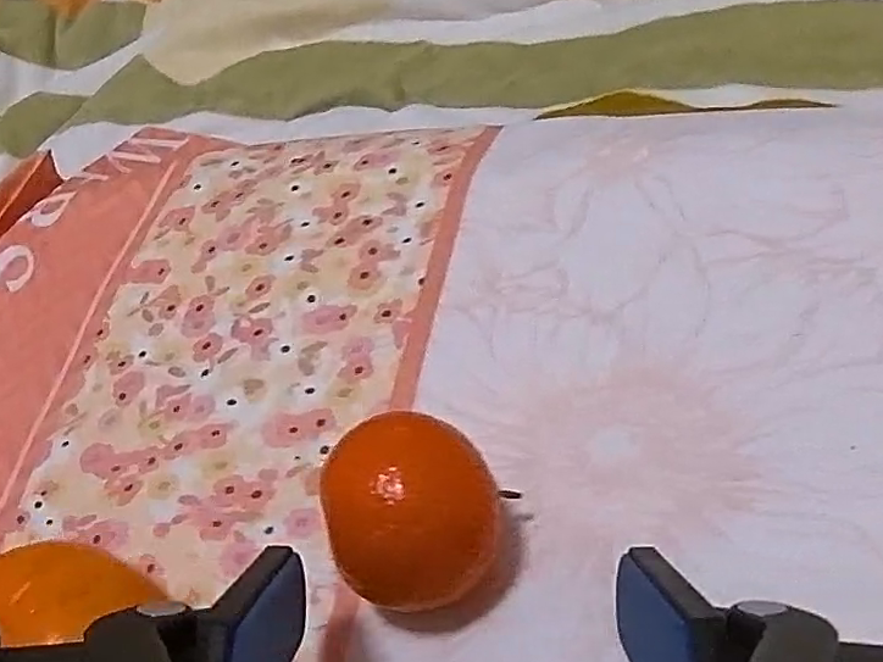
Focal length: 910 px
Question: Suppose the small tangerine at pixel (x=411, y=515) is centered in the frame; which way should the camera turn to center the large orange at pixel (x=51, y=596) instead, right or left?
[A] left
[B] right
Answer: A

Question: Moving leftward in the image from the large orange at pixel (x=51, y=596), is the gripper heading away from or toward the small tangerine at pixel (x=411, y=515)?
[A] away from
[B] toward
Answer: A

